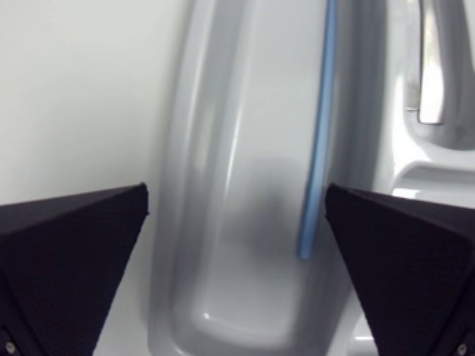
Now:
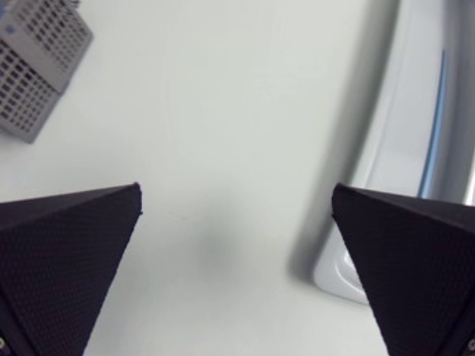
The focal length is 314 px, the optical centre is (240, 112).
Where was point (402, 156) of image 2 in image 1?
[264, 149]
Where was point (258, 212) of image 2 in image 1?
hidden
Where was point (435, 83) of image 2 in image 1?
[317, 14]
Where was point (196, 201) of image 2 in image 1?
hidden
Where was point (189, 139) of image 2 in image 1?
[10, 172]
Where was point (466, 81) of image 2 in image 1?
[365, 5]
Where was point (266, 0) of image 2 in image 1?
out of view
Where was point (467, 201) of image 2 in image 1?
hidden
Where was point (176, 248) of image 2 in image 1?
hidden
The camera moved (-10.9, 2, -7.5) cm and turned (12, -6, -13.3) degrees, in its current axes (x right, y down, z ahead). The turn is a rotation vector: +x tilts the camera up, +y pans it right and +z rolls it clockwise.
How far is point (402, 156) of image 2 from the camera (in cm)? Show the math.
Match in image 1: (264, 149)
Lens distortion: too large to triangulate
Estimated depth: about 22.3 cm
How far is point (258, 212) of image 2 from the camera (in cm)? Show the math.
Match in image 1: hidden, so can't triangulate
Estimated depth: about 22.2 cm
